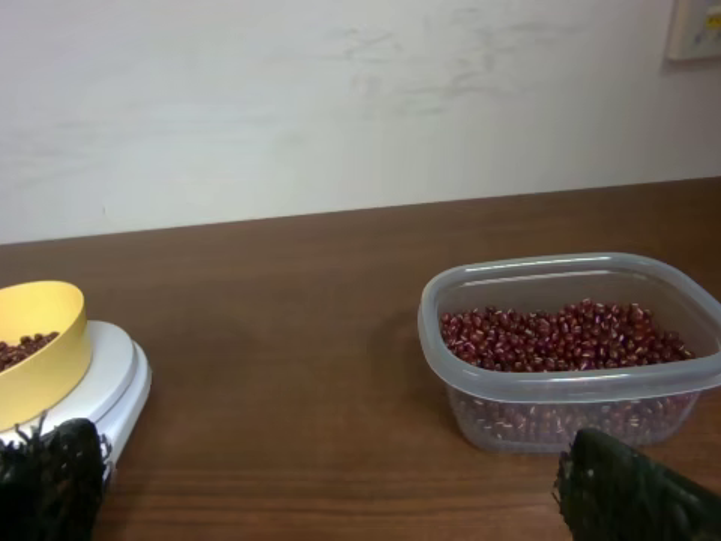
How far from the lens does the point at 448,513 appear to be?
0.261 metres

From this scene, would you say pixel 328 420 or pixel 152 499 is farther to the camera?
pixel 328 420

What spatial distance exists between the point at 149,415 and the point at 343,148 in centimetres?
37.5

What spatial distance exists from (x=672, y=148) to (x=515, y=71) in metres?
0.215

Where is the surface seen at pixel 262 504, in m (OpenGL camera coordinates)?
(-0.056, -0.133, -0.275)

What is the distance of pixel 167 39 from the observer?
52.7 cm

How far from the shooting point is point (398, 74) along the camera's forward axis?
0.547 metres

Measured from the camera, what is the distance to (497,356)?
11.99 inches

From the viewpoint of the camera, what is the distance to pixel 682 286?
291 millimetres

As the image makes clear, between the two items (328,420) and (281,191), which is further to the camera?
(281,191)

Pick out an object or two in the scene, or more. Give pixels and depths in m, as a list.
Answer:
- tub (568, 269): 0.329 m

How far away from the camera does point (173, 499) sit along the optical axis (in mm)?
281

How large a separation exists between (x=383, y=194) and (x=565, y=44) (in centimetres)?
25.7

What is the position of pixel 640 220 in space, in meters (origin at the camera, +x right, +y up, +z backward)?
(0.297, 0.053, -0.529)

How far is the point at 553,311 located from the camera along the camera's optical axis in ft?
1.109

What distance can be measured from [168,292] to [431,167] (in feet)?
1.108

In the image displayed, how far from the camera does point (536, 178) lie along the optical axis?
60.8cm

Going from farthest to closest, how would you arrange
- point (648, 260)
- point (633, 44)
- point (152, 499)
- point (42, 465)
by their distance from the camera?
1. point (633, 44)
2. point (648, 260)
3. point (152, 499)
4. point (42, 465)
